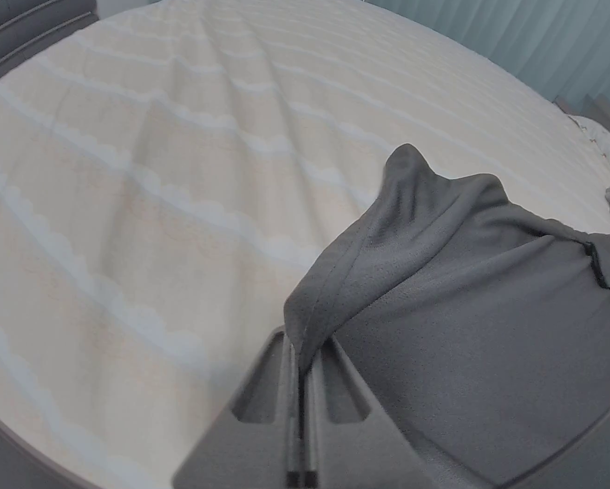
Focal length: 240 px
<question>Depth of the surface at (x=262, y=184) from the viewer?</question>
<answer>6.3 inches.</answer>
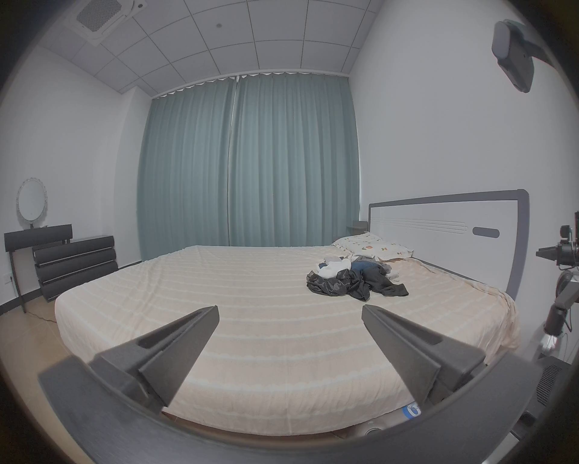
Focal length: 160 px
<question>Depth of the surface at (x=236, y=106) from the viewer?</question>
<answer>69.0 inches.</answer>
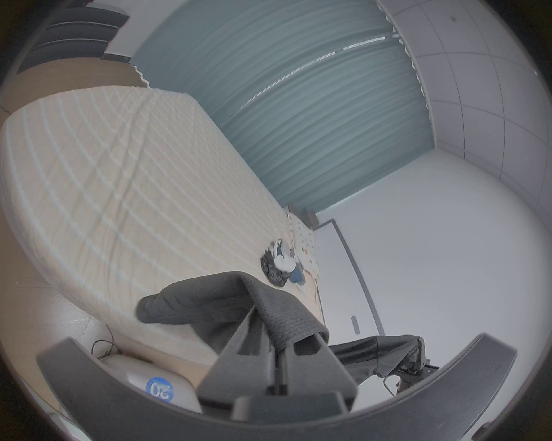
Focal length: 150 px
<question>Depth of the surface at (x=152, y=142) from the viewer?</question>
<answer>18.1 inches.</answer>
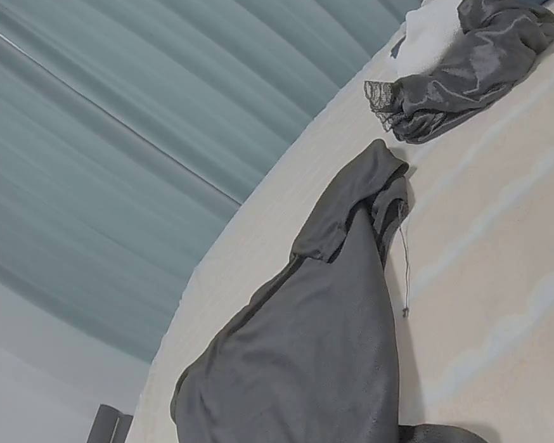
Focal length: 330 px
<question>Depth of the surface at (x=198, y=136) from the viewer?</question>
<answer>68.0 inches.</answer>
